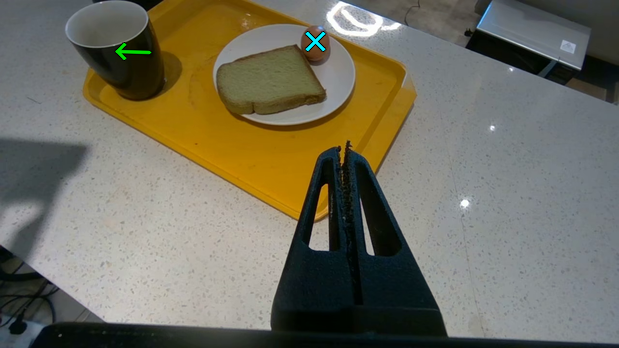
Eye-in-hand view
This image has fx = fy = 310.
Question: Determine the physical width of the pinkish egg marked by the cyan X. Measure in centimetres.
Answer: 4.2

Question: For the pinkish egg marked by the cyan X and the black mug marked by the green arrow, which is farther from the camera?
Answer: pinkish egg

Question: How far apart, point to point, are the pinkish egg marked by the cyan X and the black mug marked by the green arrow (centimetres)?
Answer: 25.2

